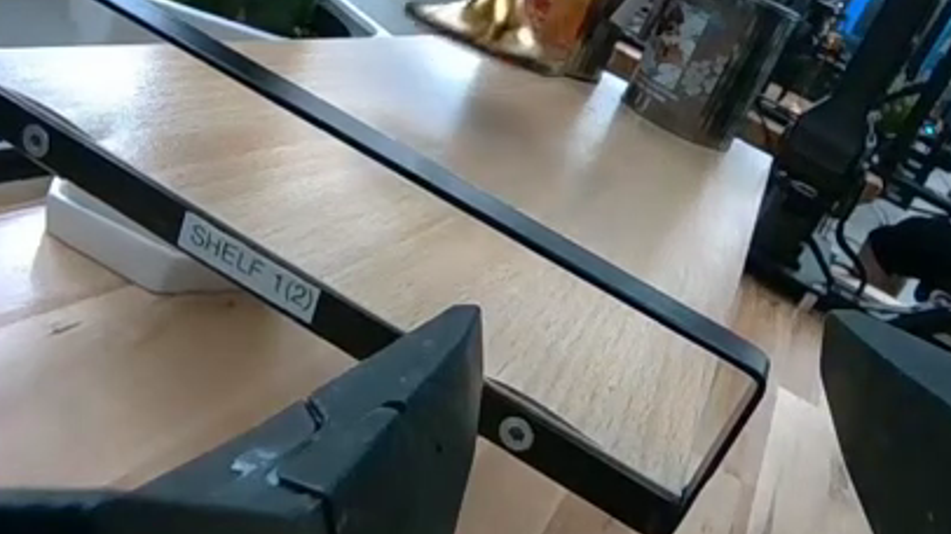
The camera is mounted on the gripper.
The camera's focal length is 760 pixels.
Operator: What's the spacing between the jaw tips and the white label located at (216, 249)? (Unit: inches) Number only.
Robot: 4.4
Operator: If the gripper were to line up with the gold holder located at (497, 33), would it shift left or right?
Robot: left
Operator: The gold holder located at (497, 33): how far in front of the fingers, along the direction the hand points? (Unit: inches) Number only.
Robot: 14.7
